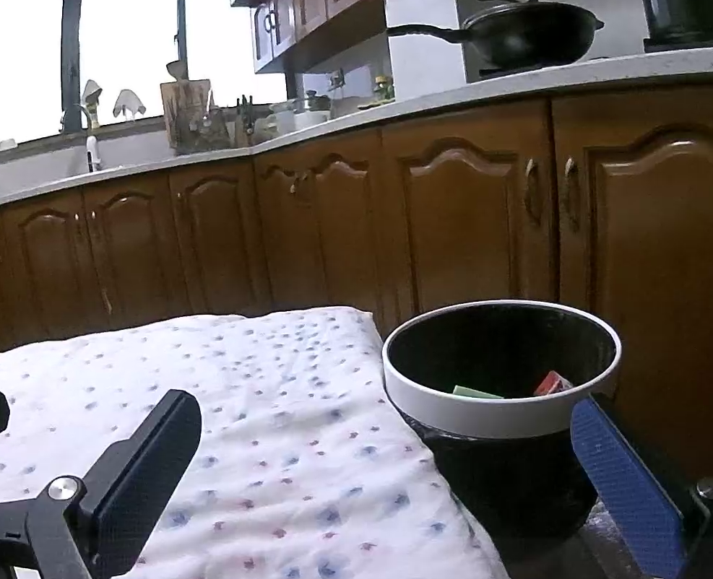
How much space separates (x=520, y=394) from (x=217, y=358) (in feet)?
1.050

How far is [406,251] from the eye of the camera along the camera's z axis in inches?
40.57

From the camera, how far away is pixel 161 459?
0.296ft

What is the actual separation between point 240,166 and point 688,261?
1.582 m

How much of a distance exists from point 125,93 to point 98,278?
1.028 m

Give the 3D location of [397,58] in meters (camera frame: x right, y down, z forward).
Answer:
(0.127, -0.749, 1.308)

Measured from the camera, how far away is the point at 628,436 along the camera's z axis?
82 mm

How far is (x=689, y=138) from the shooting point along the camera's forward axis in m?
0.442

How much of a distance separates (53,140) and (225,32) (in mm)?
1143

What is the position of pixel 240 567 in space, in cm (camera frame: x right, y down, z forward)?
(-5.8, 13.6, 18.3)

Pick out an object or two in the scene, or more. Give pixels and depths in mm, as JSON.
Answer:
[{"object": "white dotted cloth", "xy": [266, 455], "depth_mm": 274}]

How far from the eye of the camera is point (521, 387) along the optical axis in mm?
449

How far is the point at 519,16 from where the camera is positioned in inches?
30.31

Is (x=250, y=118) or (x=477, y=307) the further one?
(x=250, y=118)

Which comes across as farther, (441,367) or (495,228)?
(495,228)

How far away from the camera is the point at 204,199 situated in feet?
5.402

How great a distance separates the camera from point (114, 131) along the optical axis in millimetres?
1832

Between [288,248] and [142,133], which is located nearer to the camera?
[288,248]
